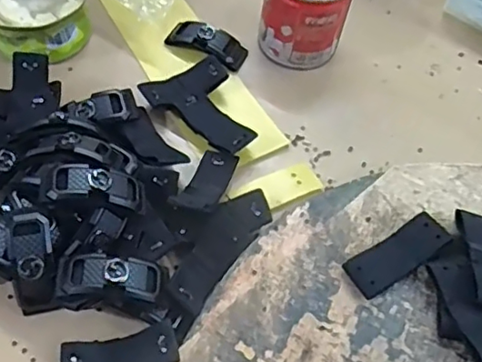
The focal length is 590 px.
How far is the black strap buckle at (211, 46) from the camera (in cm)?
47.1
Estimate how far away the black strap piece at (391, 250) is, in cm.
35.7
